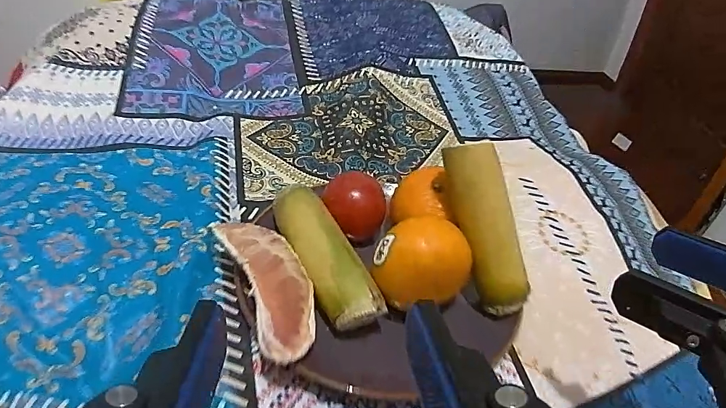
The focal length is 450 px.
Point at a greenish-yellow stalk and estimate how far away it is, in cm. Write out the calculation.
Position in the image: (329, 267)
Edges: (305, 270), (351, 245)
Size in pixels = sqrt((351 - 305)^2 + (270 - 245)^2) = 52 px
Physical size: about 3.2 cm
Distance from the camera = focal length * physical size / size in pixels = 450 * 3.2 / 52 = 27.7 cm
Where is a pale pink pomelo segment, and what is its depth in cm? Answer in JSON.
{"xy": [278, 289], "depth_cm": 24.6}
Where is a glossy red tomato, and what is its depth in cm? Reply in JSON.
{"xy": [354, 205], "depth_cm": 30.7}
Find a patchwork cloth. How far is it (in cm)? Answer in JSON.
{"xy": [64, 253], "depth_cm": 27.6}
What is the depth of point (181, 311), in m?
0.256
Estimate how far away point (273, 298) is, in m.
0.237
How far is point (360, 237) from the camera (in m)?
0.316
